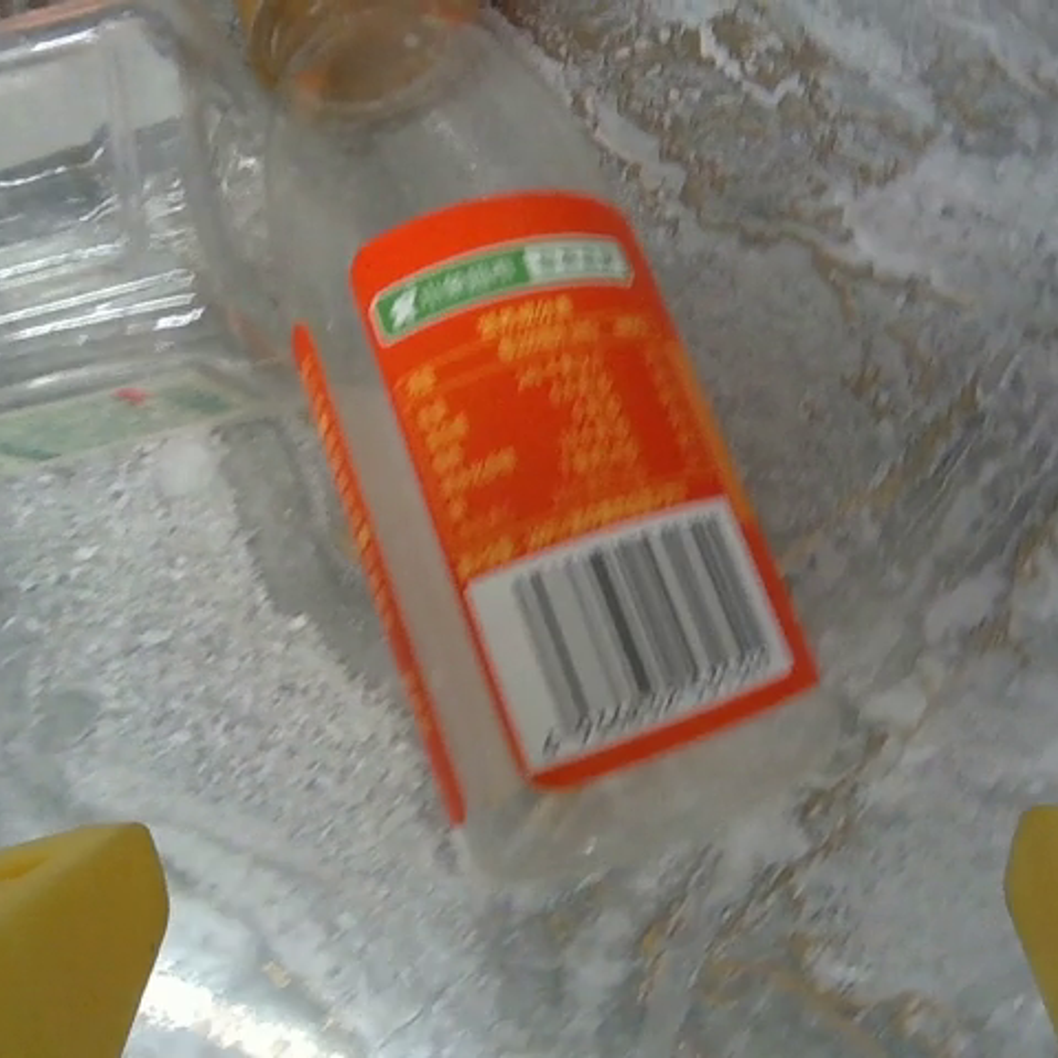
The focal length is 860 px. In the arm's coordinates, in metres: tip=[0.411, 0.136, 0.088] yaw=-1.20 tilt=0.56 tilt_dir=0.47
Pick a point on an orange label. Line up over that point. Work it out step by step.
Orange label: pixel (629, 616)
Going straight down, the gripper lands at: (591, 831)
Gap right in the image ≈ 0.005 m
Gap up in the image ≈ 0.027 m
Image right, in the arm's axes = (cos(yaw), sin(yaw)) = (cos(-1.20), sin(-1.20)) = (0.362, -0.932)
Image up, in the arm's axes = (-sin(yaw), cos(yaw)) = (0.932, 0.362)
Move = gap right * image right + gap up * image up = 0.005 * (0.362, -0.932) + 0.027 * (0.932, 0.362) = (0.027, 0.005) m
New position = tip + move = (0.411, 0.136) + (0.027, 0.005) = (0.438, 0.141) m
Distance to move = sqrt(0.027^2 + 0.005^2) = 0.027 m
Lined up before moving (within 0.02 m)? 0.027 >= 0.02, so no
